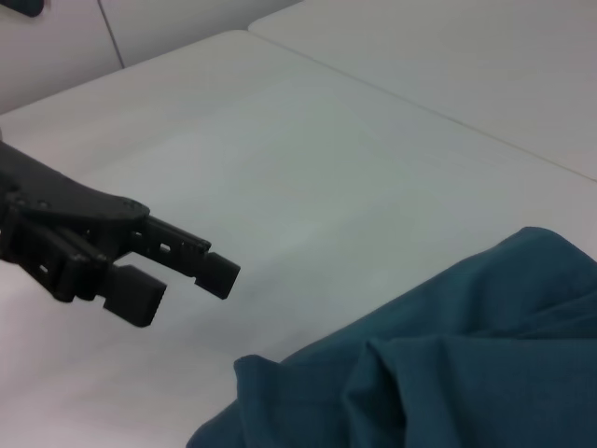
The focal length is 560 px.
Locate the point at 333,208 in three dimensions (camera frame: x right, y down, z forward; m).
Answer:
(0.024, -0.014, 0.449)

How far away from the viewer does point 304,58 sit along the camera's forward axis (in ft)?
2.262

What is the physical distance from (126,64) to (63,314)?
482 mm

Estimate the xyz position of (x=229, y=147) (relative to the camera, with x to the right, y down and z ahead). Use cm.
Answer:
(-7.3, -7.6, 55.1)

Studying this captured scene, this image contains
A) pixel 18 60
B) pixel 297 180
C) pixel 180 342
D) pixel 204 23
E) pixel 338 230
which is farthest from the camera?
pixel 204 23

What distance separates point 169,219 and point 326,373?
23.9cm

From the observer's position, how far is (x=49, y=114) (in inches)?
26.82

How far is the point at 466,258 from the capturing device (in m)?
0.381

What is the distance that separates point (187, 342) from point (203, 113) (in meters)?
0.321

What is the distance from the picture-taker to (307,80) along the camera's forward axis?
2.094 ft

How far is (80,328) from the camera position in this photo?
39.2 cm

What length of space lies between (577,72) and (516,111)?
0.093m

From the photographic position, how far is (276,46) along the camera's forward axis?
28.89 inches

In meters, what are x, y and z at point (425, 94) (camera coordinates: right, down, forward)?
(0.122, -0.132, 0.569)

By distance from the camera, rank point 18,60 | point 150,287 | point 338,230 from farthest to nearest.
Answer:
1. point 18,60
2. point 338,230
3. point 150,287

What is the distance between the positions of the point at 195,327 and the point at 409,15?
0.539 m

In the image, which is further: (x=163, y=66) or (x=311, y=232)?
(x=163, y=66)

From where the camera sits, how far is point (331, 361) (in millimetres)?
289

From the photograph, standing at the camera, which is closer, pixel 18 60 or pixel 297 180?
pixel 297 180

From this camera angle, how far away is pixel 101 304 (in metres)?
0.406

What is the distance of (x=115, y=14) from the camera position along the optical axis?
2.459 feet

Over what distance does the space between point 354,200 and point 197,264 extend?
0.201 m

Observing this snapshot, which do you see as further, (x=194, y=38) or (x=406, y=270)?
(x=194, y=38)
